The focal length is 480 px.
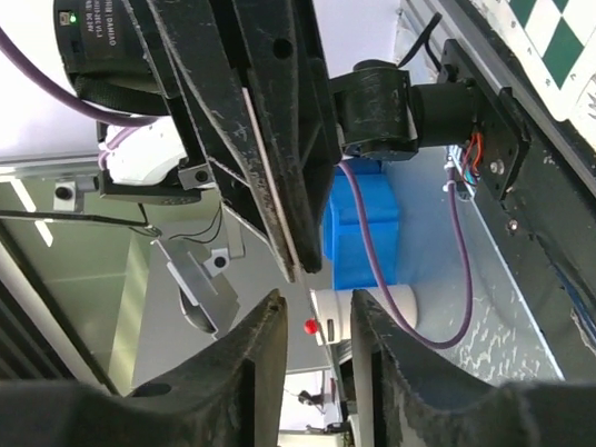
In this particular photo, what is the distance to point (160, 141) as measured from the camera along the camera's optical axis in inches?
16.77

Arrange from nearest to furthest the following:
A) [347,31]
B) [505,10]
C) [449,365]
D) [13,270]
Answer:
[449,365]
[505,10]
[347,31]
[13,270]

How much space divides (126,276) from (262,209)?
396.0 cm

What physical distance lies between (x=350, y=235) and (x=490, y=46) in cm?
41.3

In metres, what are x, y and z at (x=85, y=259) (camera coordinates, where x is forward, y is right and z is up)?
(3.790, -1.645, -0.282)

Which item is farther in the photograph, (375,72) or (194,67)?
(375,72)

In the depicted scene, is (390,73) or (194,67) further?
(390,73)

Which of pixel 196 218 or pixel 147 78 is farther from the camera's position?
pixel 196 218

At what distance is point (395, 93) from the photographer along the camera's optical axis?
0.442 m

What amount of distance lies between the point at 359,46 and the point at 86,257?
11.573ft

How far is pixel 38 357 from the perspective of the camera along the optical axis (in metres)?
3.704

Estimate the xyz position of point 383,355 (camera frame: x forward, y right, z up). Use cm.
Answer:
(8.9, 1.6, -2.5)

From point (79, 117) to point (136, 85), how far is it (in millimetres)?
597

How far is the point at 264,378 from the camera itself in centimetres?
9.2

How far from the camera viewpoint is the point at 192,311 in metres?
0.780

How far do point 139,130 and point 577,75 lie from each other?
35.5cm

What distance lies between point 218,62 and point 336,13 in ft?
1.971

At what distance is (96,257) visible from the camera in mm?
3781

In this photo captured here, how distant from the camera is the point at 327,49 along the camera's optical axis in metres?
0.754

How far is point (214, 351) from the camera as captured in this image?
0.093 metres

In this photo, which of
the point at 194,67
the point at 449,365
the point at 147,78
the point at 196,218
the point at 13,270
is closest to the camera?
the point at 449,365

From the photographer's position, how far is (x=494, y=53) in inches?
17.31

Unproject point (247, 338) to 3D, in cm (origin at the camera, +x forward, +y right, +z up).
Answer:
(9.9, -1.0, -2.4)
